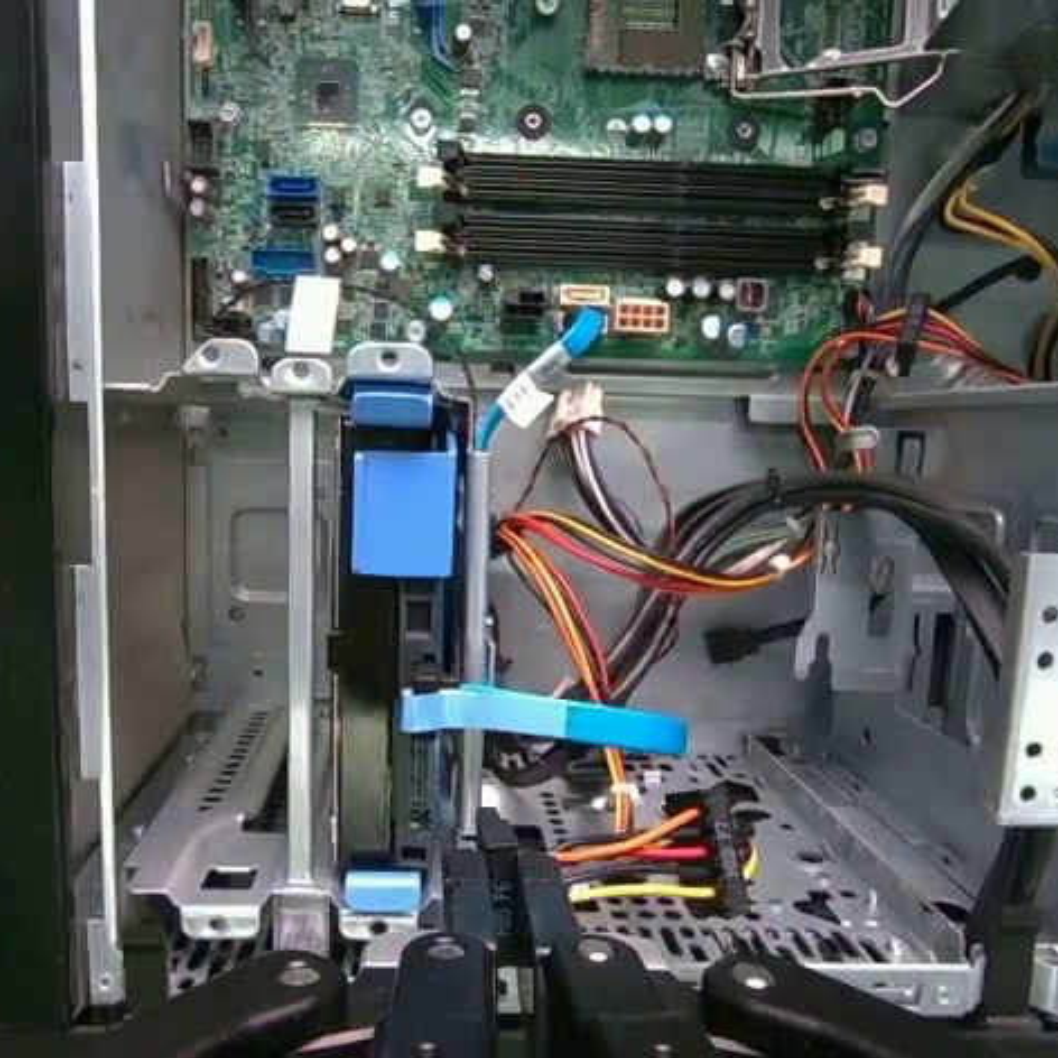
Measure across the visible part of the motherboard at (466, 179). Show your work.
Actual size ≈ 23.6 cm
Endpoints: (184, 175), (875, 185)
Size in the image = √((875 - 184)² + (185 - 175)²) = 691 px
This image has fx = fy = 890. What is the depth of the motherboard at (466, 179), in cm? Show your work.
Distance from the camera = focal length × actual size / size in the image = 890 × 23.6 / 691 = 30.4 cm
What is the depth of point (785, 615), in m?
0.348
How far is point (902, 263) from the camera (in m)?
0.310
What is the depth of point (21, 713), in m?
0.173
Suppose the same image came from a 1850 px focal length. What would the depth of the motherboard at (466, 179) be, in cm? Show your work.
Distance from the camera = focal length × actual size / size in the image = 1850 × 23.6 / 691 = 63.2 cm
